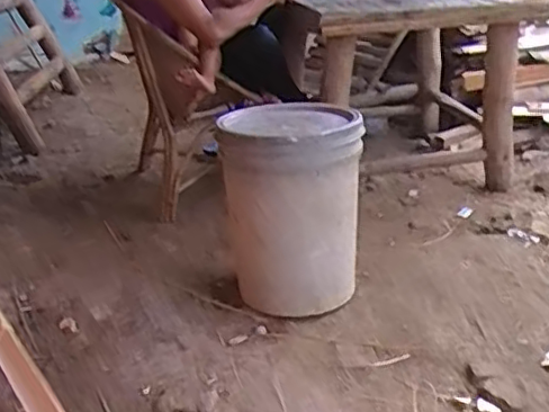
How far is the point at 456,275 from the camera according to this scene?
1.529m

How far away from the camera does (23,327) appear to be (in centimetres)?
147.7

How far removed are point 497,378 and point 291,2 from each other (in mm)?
1578

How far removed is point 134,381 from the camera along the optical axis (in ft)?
4.166

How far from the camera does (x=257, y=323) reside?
1.401 m

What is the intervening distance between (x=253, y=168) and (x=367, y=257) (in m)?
0.462

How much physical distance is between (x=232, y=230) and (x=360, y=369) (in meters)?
0.425

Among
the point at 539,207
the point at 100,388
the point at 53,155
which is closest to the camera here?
the point at 100,388

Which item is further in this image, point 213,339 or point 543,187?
point 543,187

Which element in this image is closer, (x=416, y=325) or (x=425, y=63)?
(x=416, y=325)

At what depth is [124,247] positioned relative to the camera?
6.171 ft

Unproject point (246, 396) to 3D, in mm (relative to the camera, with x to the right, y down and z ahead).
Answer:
(-46, 320, 1146)

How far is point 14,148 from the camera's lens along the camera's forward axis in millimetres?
2580

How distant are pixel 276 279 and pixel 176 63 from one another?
38.49 inches

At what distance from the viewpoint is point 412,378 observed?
119.0 centimetres

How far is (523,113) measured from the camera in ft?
7.786

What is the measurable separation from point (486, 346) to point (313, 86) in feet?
5.341

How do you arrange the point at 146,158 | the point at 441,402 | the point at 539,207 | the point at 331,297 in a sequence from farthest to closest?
1. the point at 146,158
2. the point at 539,207
3. the point at 331,297
4. the point at 441,402

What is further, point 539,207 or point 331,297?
point 539,207

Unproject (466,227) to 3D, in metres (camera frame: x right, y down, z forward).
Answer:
(0.510, 0.058, 1.804)

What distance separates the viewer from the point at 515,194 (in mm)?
2018

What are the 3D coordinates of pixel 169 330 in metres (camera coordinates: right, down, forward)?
(-0.214, 0.253, 1.394)

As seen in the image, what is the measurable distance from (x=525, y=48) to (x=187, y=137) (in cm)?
133.3
